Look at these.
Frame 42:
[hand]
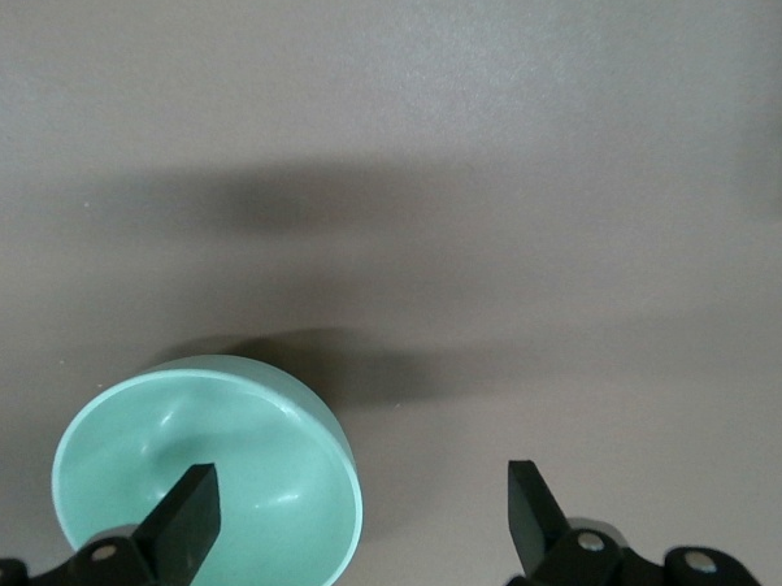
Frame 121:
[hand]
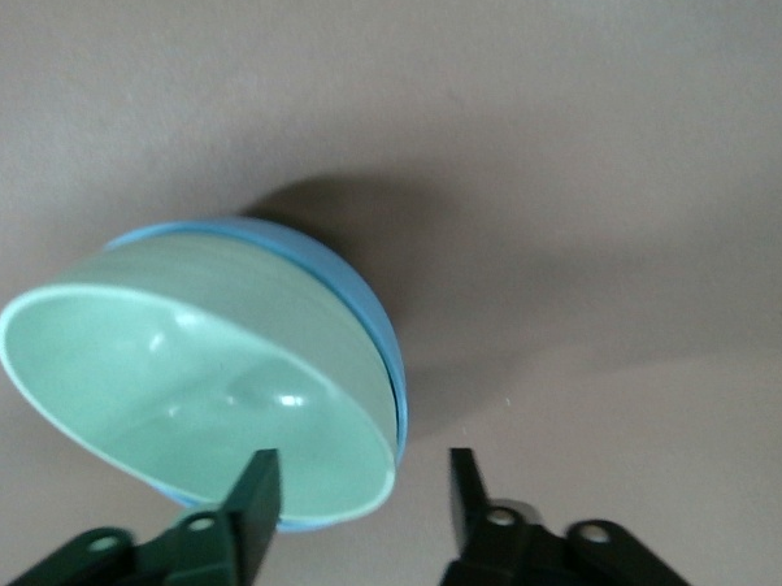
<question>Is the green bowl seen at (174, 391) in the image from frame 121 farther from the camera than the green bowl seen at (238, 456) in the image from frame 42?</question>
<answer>No.</answer>
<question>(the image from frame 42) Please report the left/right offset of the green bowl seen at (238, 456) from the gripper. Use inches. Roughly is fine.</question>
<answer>Left by 3 inches.</answer>
